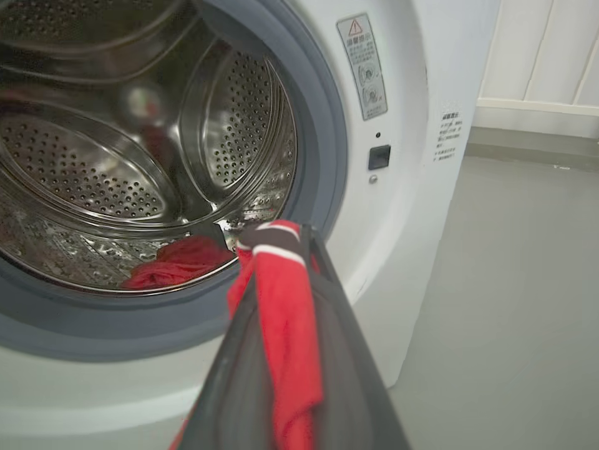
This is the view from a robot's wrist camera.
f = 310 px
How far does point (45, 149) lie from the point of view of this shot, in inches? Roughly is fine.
Close to 20 inches.

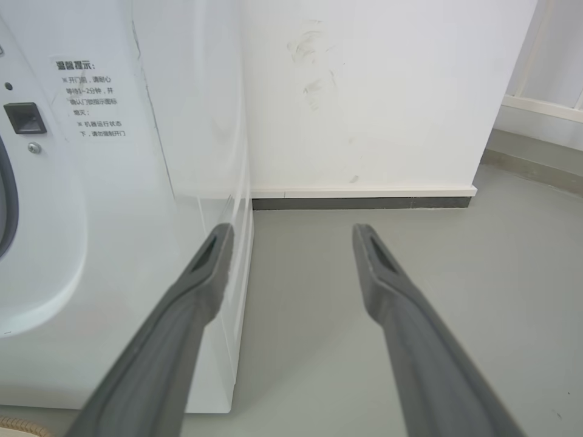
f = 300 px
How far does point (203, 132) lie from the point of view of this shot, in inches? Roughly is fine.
Close to 12 inches.

